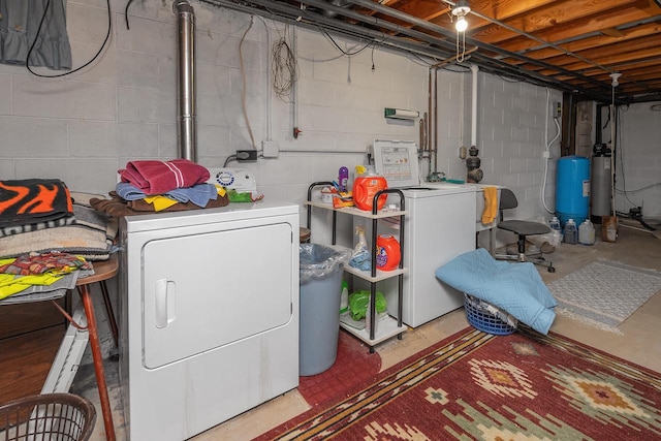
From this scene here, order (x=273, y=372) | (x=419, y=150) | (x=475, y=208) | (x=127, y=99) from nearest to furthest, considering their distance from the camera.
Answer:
(x=273, y=372)
(x=127, y=99)
(x=475, y=208)
(x=419, y=150)

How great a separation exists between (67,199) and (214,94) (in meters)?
1.17

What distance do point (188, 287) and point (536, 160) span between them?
5.03m

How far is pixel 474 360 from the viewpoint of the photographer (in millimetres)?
2053

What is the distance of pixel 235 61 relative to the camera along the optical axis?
242 centimetres

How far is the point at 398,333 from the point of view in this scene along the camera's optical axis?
2260 mm

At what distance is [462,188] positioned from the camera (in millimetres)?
2609

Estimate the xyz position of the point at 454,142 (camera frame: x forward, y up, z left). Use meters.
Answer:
(3.84, 0.83, -1.31)

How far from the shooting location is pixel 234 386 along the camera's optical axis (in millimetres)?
1581

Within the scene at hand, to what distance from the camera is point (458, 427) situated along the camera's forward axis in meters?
1.55

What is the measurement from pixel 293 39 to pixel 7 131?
5.88 feet

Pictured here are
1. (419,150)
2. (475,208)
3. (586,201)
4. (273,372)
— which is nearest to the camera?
(273,372)

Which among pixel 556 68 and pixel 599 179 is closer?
pixel 556 68

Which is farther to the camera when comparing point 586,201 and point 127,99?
point 586,201

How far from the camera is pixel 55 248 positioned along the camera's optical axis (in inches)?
53.5

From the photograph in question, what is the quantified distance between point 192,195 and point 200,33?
128cm

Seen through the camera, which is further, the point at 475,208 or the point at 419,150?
the point at 419,150

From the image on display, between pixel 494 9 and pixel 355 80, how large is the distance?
1.12 meters

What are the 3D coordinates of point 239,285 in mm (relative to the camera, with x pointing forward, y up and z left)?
(1543, -275, 387)

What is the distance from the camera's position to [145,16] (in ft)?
6.84

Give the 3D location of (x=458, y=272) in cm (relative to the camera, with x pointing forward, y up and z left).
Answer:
(241, -34, -84)

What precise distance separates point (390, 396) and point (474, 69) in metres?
3.32

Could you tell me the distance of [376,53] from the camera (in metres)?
3.09
